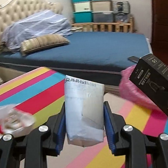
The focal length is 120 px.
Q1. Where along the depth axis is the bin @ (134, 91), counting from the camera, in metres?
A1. 0.289

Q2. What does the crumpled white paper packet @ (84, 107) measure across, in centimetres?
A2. 3.3

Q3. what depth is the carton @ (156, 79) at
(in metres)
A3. 0.138

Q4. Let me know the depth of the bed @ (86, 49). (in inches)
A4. 45.9

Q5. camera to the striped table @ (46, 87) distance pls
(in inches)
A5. 14.4

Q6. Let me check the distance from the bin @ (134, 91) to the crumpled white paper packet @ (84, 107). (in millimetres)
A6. 226

